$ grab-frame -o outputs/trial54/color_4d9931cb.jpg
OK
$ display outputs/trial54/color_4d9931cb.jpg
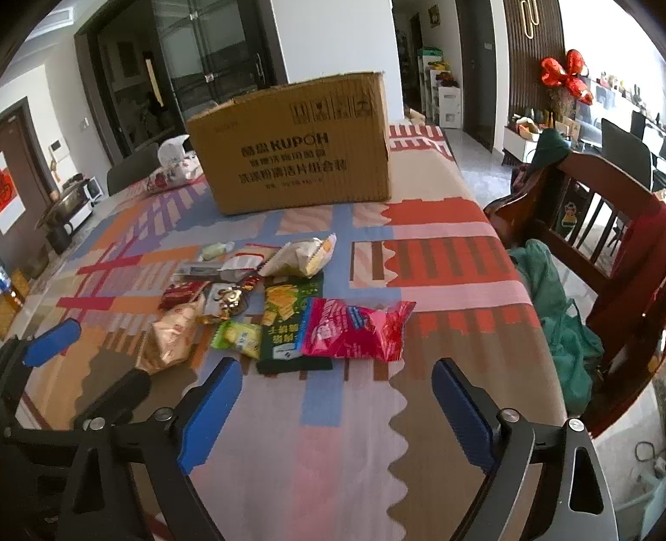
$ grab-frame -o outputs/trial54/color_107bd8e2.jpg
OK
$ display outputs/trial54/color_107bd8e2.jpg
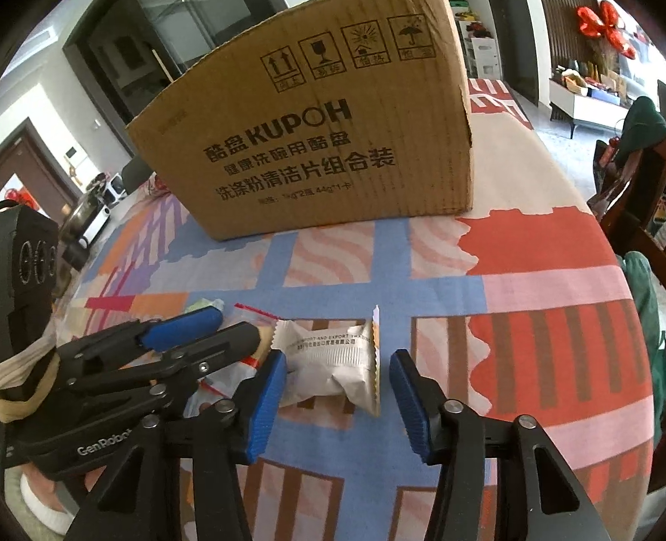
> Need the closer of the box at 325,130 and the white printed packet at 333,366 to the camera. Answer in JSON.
{"result": "white printed packet"}
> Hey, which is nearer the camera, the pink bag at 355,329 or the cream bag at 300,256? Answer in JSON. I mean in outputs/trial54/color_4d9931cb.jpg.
{"result": "pink bag"}
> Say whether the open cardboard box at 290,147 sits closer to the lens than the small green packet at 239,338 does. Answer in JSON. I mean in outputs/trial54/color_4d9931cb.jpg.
{"result": false}
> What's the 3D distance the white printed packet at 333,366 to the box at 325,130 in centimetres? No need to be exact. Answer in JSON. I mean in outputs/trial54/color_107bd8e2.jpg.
{"result_cm": 12}
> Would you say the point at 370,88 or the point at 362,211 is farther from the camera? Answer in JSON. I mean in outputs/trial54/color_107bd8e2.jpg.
{"result": "point at 362,211"}
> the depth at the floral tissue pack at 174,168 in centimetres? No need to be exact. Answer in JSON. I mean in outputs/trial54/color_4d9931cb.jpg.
{"result_cm": 50}
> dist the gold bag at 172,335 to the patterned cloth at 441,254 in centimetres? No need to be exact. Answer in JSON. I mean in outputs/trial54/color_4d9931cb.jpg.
{"result_cm": 24}
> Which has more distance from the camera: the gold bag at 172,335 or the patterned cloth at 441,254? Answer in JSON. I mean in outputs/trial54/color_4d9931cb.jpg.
{"result": "patterned cloth"}
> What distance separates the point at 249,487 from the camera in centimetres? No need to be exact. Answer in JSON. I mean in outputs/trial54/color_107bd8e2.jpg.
{"result_cm": 10}
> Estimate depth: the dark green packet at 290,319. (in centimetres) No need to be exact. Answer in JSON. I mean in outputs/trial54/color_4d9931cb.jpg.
{"result_cm": 19}
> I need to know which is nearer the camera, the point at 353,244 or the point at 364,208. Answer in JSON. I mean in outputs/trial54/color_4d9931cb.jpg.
{"result": "point at 353,244"}
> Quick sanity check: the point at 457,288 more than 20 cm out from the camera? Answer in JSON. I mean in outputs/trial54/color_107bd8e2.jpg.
{"result": false}
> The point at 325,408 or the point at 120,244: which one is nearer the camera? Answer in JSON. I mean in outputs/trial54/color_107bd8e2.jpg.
{"result": "point at 325,408"}
